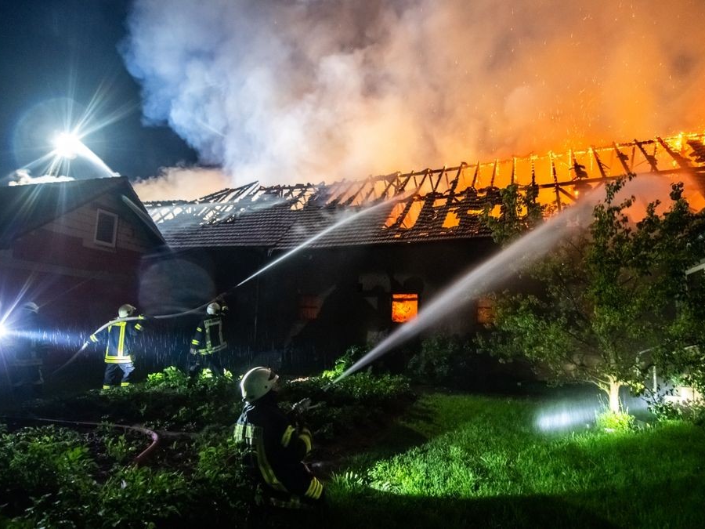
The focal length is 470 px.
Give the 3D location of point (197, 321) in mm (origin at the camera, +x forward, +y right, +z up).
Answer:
(17258, -5596, -2073)

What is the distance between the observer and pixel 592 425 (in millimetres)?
7571

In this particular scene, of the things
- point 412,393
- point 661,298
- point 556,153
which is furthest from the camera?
point 556,153

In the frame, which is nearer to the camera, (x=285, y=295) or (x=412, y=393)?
(x=412, y=393)

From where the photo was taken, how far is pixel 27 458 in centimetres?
425

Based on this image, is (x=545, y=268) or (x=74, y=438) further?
(x=545, y=268)

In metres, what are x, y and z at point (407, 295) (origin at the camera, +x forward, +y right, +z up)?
(15.38, 1.80, -0.99)

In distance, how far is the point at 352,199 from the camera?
65.2ft

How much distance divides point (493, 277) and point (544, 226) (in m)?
6.27

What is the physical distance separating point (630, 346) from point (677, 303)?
122 centimetres

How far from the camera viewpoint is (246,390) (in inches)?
148

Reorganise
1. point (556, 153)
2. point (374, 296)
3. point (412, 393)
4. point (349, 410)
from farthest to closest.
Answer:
point (556, 153) → point (374, 296) → point (412, 393) → point (349, 410)

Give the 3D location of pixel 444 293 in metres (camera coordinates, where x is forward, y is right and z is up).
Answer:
(14.67, 2.86, -0.90)

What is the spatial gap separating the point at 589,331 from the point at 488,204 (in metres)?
2.65

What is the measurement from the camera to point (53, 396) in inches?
376

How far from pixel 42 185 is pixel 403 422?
1493 cm

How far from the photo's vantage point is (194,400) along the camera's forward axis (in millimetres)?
8559

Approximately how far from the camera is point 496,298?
779cm

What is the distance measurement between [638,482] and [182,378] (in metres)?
8.70

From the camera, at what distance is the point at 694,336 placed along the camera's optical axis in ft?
20.4

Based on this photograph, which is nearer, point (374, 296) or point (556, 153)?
point (374, 296)

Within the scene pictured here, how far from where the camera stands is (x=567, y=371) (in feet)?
31.0

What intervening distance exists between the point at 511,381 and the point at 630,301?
21.6ft
